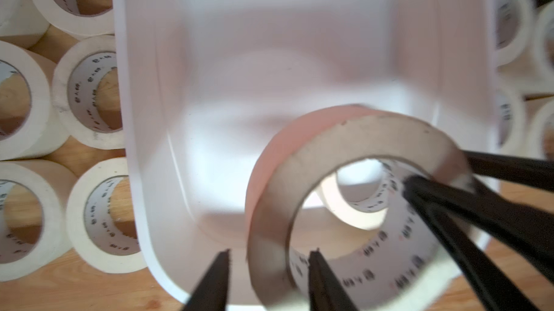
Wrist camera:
With the least rotation, the arm should get the art tape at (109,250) off the edge of the image. Should the camera yaw right or left?
[A] right
[B] left
[A]
If only the left half of the picture were kept, would the roll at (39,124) be cropped out?
[A] no
[B] yes
[A]
Suppose the art tape gets bumped rightward in the photo. Does that move it toward the centre?
[A] yes
[B] no
[A]
If the image is revealed gradually from the bottom up, which of the art tape or the roll appears last?
[A] the roll
[B] the art tape
[A]
